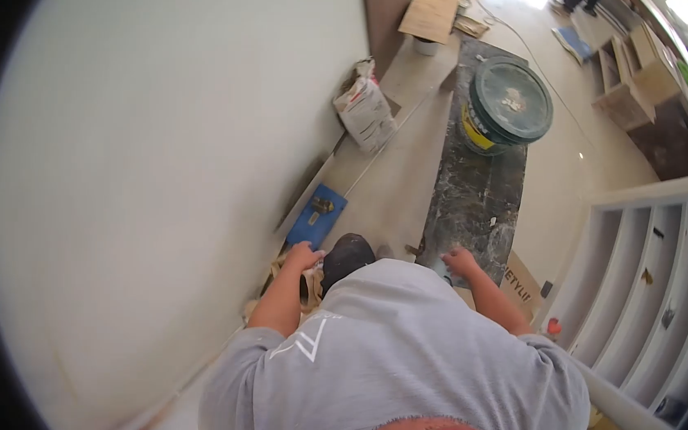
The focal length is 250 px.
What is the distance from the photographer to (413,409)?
0.15 meters

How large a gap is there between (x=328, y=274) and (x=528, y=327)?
1.41 meters

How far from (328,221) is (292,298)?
0.81m

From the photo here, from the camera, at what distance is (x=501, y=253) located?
0.86 meters

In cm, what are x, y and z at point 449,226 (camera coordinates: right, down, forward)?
(40.7, 4.7, 91.0)

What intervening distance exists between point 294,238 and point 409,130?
2.952 ft

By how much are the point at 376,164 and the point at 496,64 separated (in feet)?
2.99

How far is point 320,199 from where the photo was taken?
133.6cm

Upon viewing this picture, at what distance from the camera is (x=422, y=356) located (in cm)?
21.0

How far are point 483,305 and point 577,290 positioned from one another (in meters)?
1.31

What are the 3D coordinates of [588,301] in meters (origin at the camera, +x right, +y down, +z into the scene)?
(1.576, 0.596, 0.966)

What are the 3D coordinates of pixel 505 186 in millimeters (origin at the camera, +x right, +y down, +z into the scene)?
(664, -117, 879)

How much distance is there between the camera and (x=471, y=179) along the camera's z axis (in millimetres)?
912

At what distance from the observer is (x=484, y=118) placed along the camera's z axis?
630 millimetres

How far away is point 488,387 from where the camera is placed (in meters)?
0.15

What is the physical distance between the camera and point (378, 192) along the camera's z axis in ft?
4.76

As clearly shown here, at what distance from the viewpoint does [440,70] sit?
49.94 inches

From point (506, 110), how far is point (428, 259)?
1.995 feet
